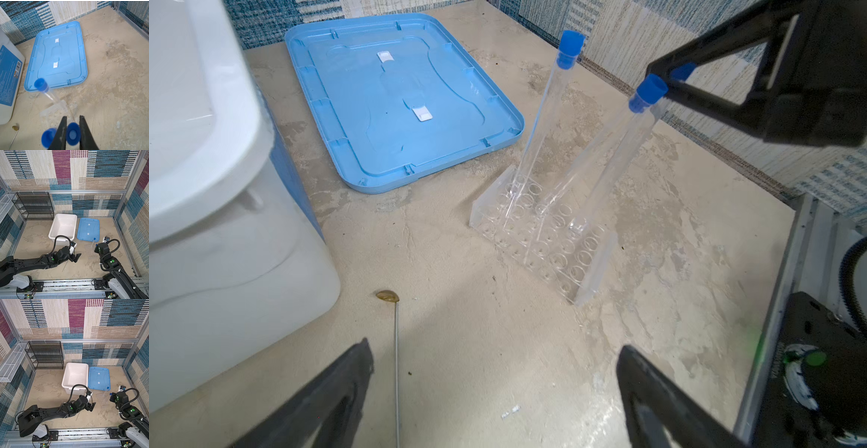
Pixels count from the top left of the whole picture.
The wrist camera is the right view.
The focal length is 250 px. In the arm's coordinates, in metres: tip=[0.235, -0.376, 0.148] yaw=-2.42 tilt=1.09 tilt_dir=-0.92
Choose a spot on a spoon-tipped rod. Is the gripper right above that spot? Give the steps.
Spoon-tipped rod: at (396, 369)
Going straight down, the gripper lands at: (468, 386)
Gap right in the image ≈ -0.058 m
Gap up in the image ≈ 0.011 m
Image right, in the arm's axes = (cos(yaw), sin(yaw)) = (cos(-2.42), sin(-2.42)) = (-0.751, -0.661)
Image up, in the arm's axes = (-sin(yaw), cos(yaw)) = (0.661, -0.751)
Move = gap right * image right + gap up * image up = -0.058 * (-0.751, -0.661) + 0.011 * (0.661, -0.751) = (0.051, 0.030) m
Goal = tip + move = (0.235, -0.376) + (0.051, 0.030) = (0.286, -0.346) m
Length of the move = sqrt(0.051^2 + 0.030^2) = 0.059 m
Lined up (within 0.02 m)? 0.059 >= 0.02, so no
